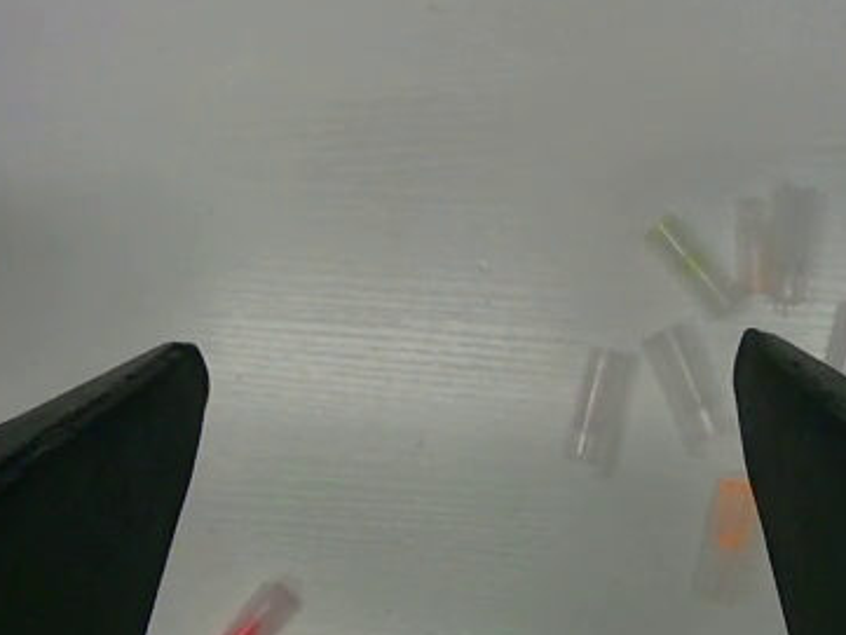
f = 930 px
the loose caps at (x=690, y=376) left/right of gripper	Right.
forward distance from fingertips along the gripper's pointing direction to the loose caps at (x=690, y=376)	9cm.
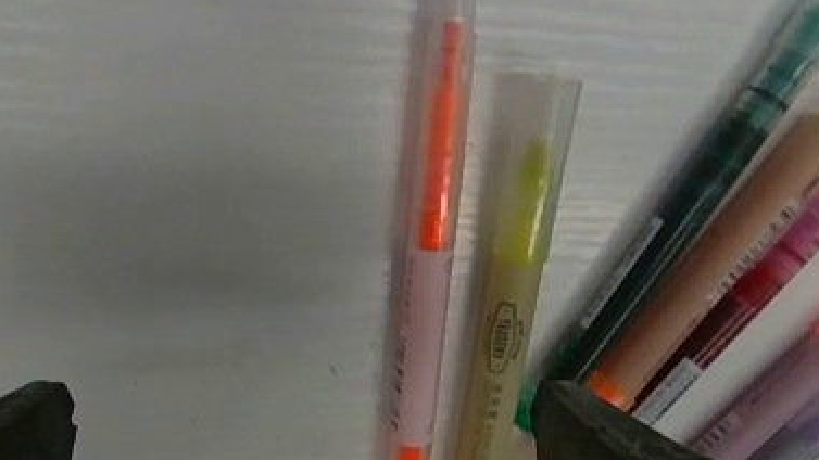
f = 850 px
the green pen at (x=722, y=183) left/right of gripper	Right.
forward distance from fingertips along the gripper's pointing direction to the green pen at (x=722, y=183)	6cm.
